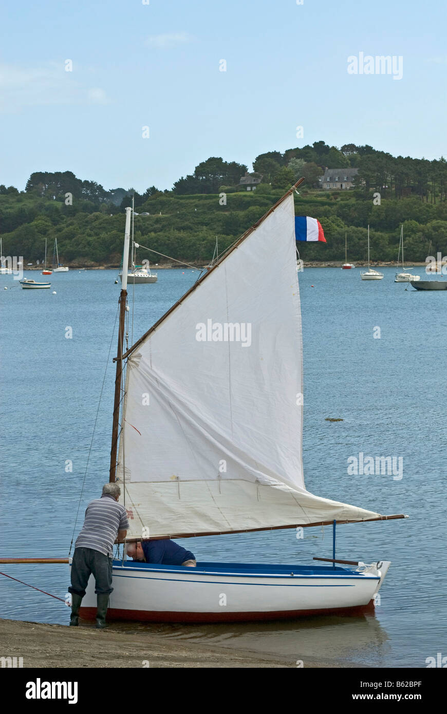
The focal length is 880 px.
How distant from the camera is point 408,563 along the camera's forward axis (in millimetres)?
18766

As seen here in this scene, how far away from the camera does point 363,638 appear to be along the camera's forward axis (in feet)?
48.4

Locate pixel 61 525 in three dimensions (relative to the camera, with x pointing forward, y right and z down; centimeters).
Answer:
(2136, -394, 411)

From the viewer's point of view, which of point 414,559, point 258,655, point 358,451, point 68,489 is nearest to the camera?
point 258,655

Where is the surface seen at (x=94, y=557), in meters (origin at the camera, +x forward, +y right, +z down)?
(13.42, -1.98, 3.06)

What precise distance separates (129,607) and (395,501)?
10.9 meters

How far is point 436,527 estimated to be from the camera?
21.1 meters

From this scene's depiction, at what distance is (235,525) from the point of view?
15297mm

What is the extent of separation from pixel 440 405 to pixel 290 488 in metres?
24.7

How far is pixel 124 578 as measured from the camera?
46.8ft

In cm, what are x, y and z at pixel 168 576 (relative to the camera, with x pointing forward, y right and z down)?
(1418, -89, 354)

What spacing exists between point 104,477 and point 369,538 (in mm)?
8958

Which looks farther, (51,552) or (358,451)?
(358,451)

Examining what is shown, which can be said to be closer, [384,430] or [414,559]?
[414,559]

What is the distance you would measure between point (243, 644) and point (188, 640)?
88 centimetres

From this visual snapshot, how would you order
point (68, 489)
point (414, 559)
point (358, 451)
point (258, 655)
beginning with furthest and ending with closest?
point (358, 451), point (68, 489), point (414, 559), point (258, 655)

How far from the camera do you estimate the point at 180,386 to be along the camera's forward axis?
1500 cm

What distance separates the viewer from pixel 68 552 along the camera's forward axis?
62.3 feet

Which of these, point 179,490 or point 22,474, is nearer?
point 179,490

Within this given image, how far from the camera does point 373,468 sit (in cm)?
2722

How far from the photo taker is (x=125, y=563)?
14445 millimetres

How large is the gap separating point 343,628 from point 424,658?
1549 millimetres

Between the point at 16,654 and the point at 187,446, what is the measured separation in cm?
524
